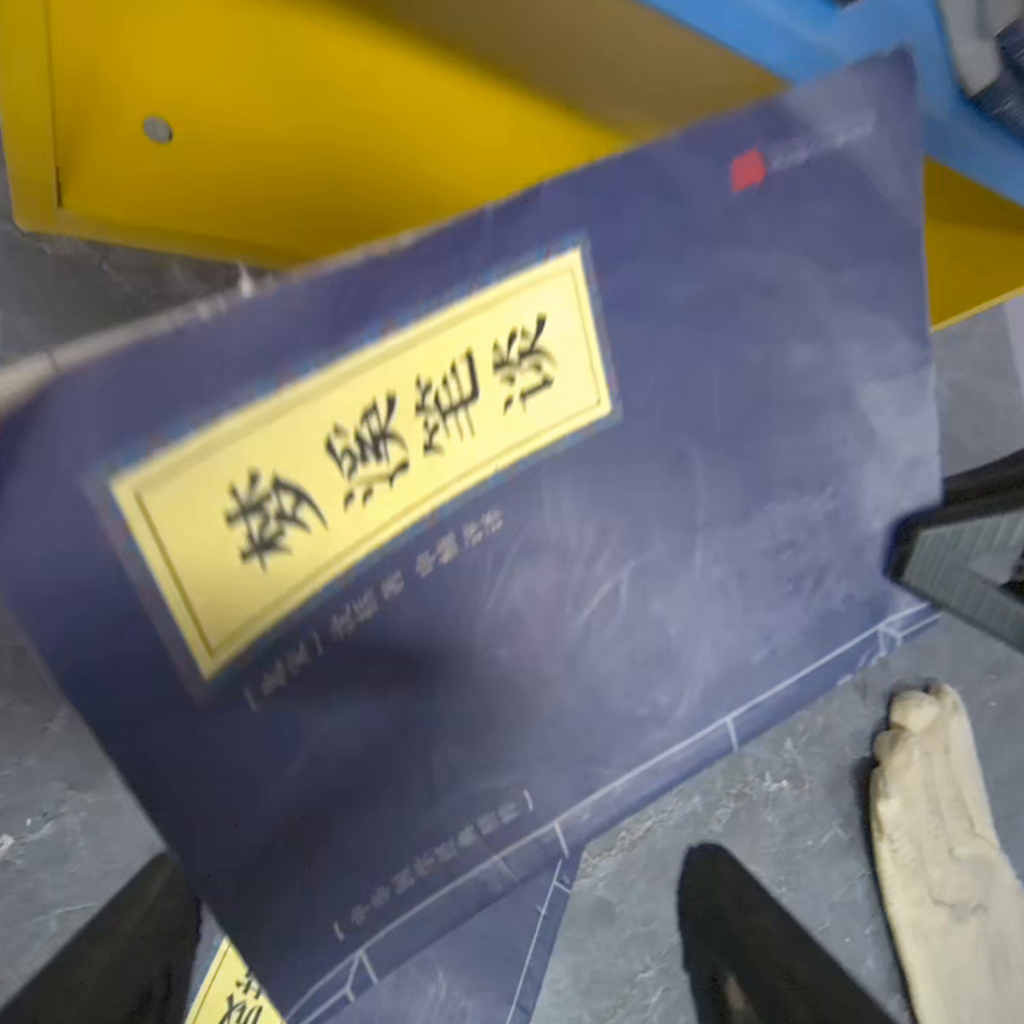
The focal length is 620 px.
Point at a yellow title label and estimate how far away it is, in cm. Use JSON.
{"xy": [267, 502], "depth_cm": 8.8}
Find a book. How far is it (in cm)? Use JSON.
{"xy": [427, 536], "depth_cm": 10.9}
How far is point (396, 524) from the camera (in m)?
0.104
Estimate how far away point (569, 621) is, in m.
0.136
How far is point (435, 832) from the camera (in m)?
0.133
